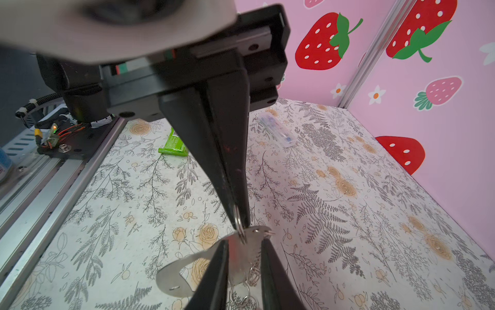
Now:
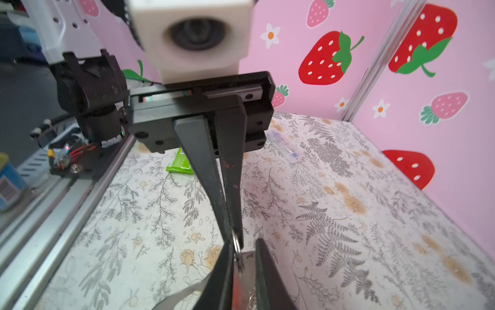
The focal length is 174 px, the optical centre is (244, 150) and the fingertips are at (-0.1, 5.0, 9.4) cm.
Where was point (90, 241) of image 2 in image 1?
[81, 219]
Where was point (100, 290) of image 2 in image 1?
[92, 264]
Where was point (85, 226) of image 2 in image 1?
[76, 204]
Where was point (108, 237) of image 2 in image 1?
[100, 215]
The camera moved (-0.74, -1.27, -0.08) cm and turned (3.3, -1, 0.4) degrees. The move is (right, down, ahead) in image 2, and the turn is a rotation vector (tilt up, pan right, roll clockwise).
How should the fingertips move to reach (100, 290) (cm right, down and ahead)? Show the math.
Same point in image 1: (92, 264)
Lens distortion: small, but non-square pixels can throw off triangulation
Depth ~ 19.3 cm
Right of the camera ~ -16.1 cm
Down from the camera ~ 14.6 cm
Offset = (right, down, depth) - fingertips = (-16.1, 14.6, 19.3) - (-0.1, 5.0, 9.4) = (-16.0, 9.6, 9.9) cm
Between the fingers? no
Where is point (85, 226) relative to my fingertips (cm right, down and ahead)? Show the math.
Same point in image 1: (76, 204)
Lens distortion: small, but non-square pixels can throw off triangulation
Depth ~ 23.7 cm
Right of the camera ~ -21.8 cm
Down from the camera ~ 9.7 cm
Offset = (right, down, depth) - fingertips = (-21.8, 9.7, 23.7) - (-0.1, 5.0, 9.4) = (-21.7, 4.7, 14.3) cm
Between the fingers? no
